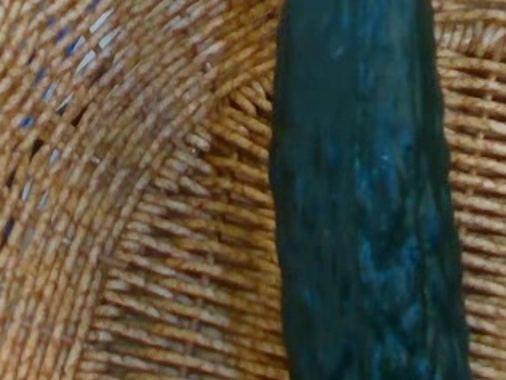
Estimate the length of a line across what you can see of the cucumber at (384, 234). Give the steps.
True size: about 3.3 cm
Edges: (277, 246), (455, 227)
Apparent size = sqrt((455 - 277)^2 + (246 - 227)^2) = 179 px
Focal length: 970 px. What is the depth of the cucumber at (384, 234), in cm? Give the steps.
Depth = focal length * true size / apparent size = 970 * 3.3 / 179 = 17.9 cm
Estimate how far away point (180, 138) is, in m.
0.244
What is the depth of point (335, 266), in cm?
17.5
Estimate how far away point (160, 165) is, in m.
0.243
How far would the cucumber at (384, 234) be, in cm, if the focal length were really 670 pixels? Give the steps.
Depth = focal length * true size / apparent size = 670 * 3.3 / 179 = 12.4 cm
